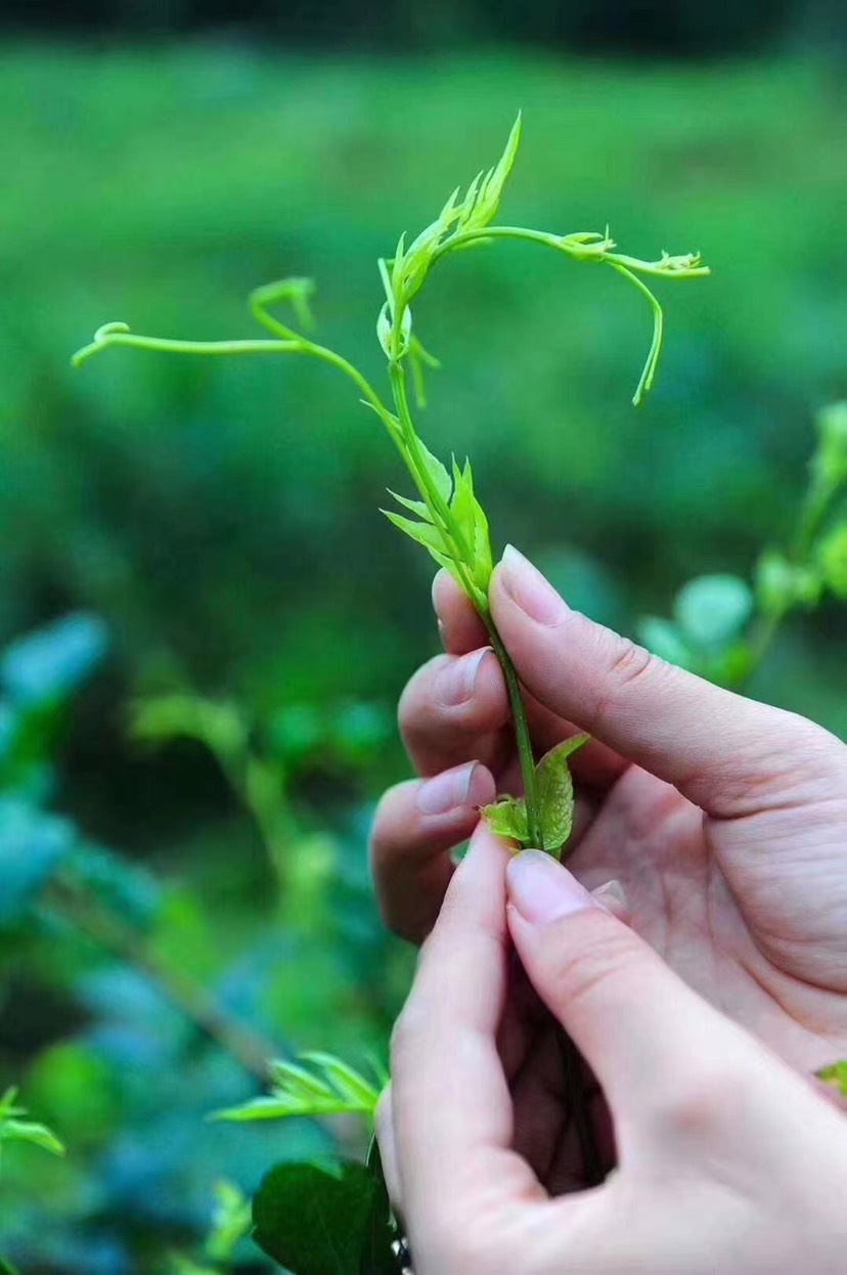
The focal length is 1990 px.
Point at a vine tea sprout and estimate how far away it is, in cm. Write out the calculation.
Position in the image: (431, 477)
Endpoints: (405, 237), (533, 844)
Size in the image = √((533 - 405)² + (844 - 237)²) = 620 px
Real size ≈ 9.6 cm
Depth = focal length · real size / size in the image = 1990 · 9.6 / 620 = 30.8 cm
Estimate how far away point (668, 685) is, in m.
0.336
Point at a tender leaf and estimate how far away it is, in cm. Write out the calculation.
Position in the image: (310, 1092)
Endpoints: (216, 1112), (374, 1085)
Size in the image = √((374 - 216)² + (1112 - 1085)²) = 160 px
Real size ≈ 2.8 cm
Depth = focal length · real size / size in the image = 1990 · 2.8 / 160 = 34.8 cm
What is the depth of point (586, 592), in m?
0.496
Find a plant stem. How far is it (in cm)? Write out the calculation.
Position in the image: (474, 598)
Endpoints: (394, 364), (543, 846)
Size in the image = √((543 - 394)² + (846 - 364)²) = 505 px
Real size ≈ 8.0 cm
Depth = focal length · real size / size in the image = 1990 · 8.0 / 505 = 31.5 cm
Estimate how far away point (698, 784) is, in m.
0.340
